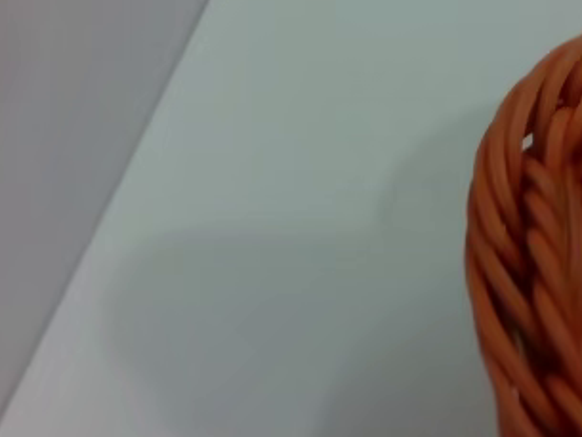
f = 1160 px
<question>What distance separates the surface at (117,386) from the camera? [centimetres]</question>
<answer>29.2 centimetres</answer>
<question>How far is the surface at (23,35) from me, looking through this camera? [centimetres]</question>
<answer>25.0 centimetres</answer>
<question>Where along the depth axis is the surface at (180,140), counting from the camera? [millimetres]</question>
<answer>306 millimetres</answer>
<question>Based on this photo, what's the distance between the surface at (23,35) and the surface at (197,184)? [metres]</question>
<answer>0.068 metres</answer>
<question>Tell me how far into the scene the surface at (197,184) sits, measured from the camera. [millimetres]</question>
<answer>301 millimetres</answer>
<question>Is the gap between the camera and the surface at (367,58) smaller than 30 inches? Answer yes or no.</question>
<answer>yes</answer>
